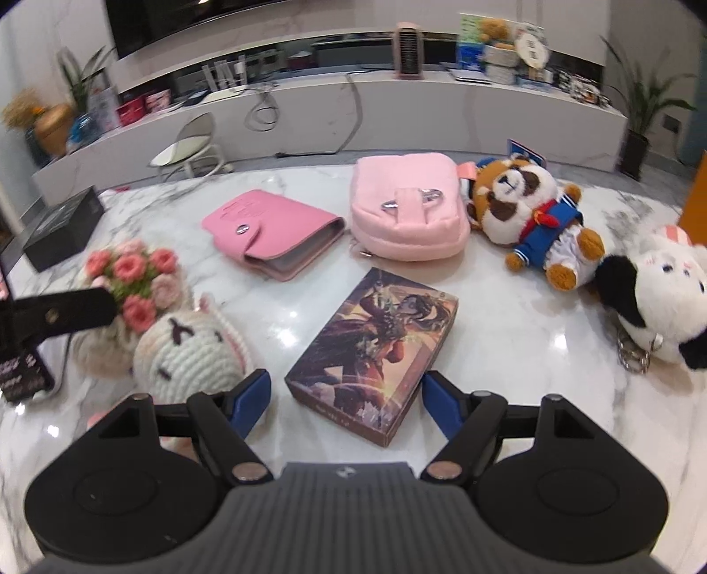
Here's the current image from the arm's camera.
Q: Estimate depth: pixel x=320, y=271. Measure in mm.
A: Around 237 millimeters
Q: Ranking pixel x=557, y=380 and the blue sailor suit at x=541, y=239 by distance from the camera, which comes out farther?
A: The blue sailor suit at x=541, y=239
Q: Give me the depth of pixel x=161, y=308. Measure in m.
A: Around 0.150 meters
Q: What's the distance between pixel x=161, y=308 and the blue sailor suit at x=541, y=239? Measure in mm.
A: Around 233 millimeters
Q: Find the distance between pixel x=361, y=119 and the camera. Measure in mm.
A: Around 1174 millimeters
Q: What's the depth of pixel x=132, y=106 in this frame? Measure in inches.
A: Around 50.4 inches
